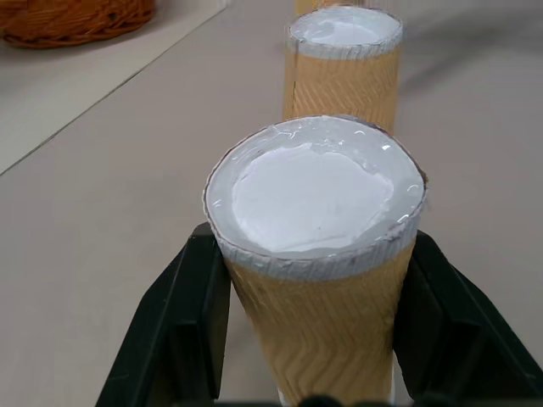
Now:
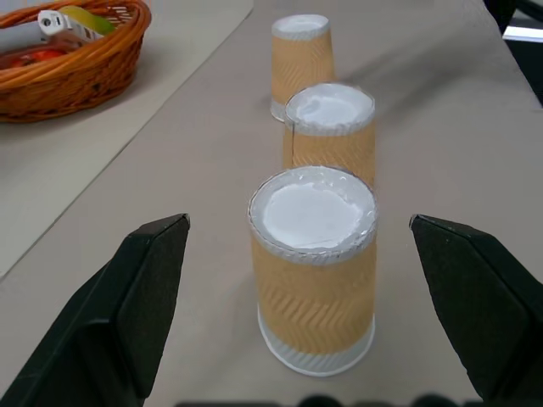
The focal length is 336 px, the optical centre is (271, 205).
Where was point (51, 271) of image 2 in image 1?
[39, 187]
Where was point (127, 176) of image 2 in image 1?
[131, 106]
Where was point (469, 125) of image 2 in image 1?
[505, 89]
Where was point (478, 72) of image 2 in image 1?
[524, 37]
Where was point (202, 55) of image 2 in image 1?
out of view
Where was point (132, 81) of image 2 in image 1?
[151, 19]
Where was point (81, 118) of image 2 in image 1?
[94, 48]
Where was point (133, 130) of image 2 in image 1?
[144, 63]
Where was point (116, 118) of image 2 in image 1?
[129, 51]
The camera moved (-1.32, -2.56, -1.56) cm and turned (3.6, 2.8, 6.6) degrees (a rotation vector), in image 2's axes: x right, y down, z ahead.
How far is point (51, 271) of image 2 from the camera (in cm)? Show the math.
Same point in image 1: (39, 187)
Lens distortion: small
Without the rotation = (39, 187) rotated by (-3.6, -2.8, -6.6) degrees = (14, 237)
Parallax in x = 14 - 51 = -37 px
Pixels from centre = 14 - 271 = -257 px
Depth = (focal length * move right - pixels from centre * move ahead) / parallax = (336 * (-1.32) - (-257) * (-1.56)) / (-37) = (-443.52 - 400.92) / (-37) = -844.44 / (-37) = 22.8 cm
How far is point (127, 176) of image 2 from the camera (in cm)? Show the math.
Same point in image 1: (131, 106)
Lens distortion: small
Without the rotation = (131, 106) rotated by (-3.6, -2.8, -6.6) degrees = (104, 144)
Parallax in y = 144 - 176 = -32 px
Pixels from centre = 144 - 205 = -61 px
Depth = (focal length * move down - pixels from centre * move ahead) / parallax = (336 * (-2.56) - (-61) * (-1.56)) / (-32) = (-860.16 - 95.16) / (-32) = -955.32 / (-32) = 29.9 cm
